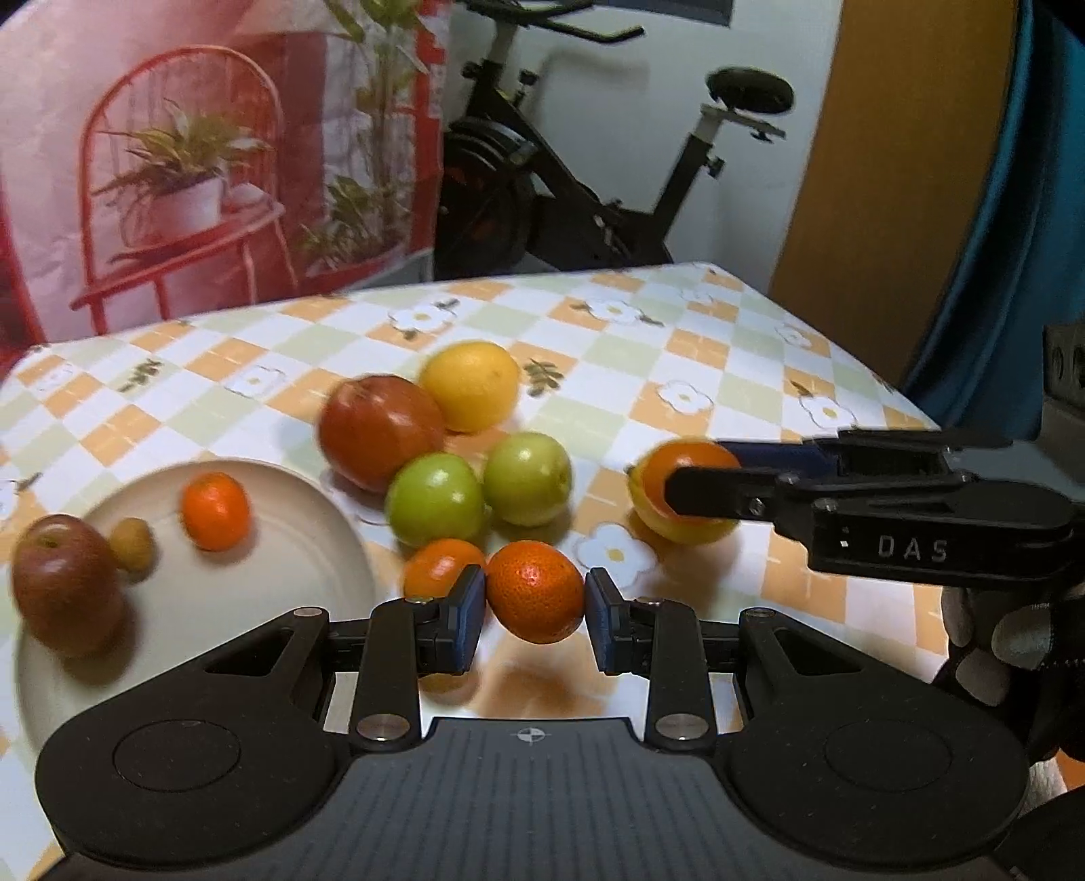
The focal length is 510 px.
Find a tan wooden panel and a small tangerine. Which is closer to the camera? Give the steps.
Tan wooden panel: pixel (901, 155), depth ≈ 54.8 cm
Small tangerine: pixel (537, 591), depth ≈ 14.9 cm
Compare the depths: 14.9 < 54.8
Closer: small tangerine
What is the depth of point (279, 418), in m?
0.308
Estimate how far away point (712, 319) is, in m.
0.489
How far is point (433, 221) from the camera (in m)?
1.269
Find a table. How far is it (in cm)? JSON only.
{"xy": [713, 352], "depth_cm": 43.1}
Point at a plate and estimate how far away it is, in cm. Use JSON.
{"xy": [203, 610], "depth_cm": 19.5}
